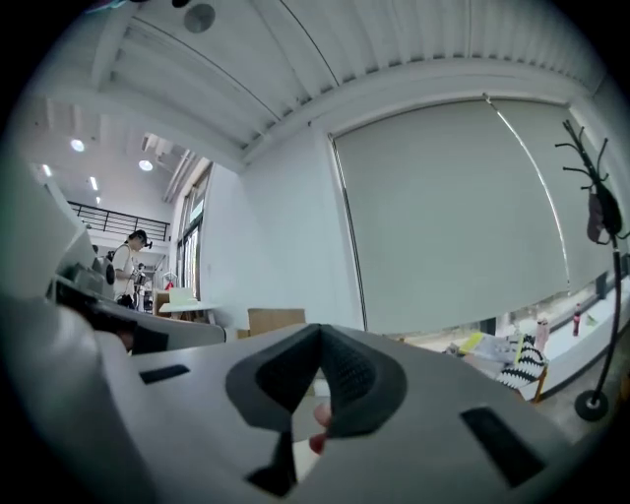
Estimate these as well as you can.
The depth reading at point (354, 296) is 37.5 inches.
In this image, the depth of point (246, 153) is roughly 60.4 inches.
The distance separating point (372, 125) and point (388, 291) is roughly 58.8 inches.
